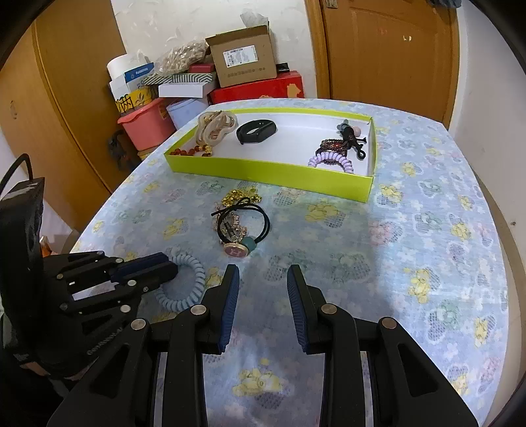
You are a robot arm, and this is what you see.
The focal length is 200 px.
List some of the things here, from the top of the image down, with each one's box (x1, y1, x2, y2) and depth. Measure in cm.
1. brown cardboard box: [206, 25, 277, 87], 60.9 cm
2. red box: [188, 63, 215, 73], 61.8 cm
3. red box: [210, 71, 304, 104], 70.3 cm
4. pink plastic bin: [118, 98, 177, 151], 73.0 cm
5. shallow green white box: [164, 107, 377, 202], 24.9 cm
6. beige hair tie: [196, 111, 237, 146], 29.7 cm
7. black fitness band: [236, 119, 277, 145], 27.7 cm
8. purple coil hair tie: [308, 151, 354, 173], 20.2 cm
9. black cord bracelet: [211, 197, 271, 258], 16.8 cm

